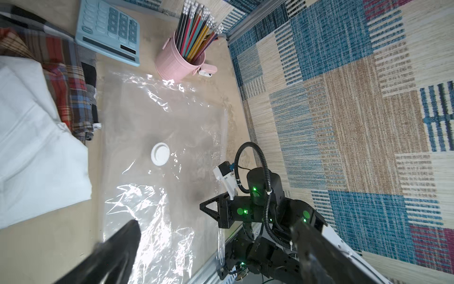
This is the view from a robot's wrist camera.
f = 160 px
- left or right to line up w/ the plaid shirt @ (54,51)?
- left
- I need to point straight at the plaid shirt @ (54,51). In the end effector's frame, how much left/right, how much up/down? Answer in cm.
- left 28.0 cm, then up 9.0 cm
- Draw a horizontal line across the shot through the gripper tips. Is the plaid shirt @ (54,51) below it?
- no
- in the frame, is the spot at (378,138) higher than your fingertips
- yes
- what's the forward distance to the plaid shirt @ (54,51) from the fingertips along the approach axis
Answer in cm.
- roughly 23.5 cm
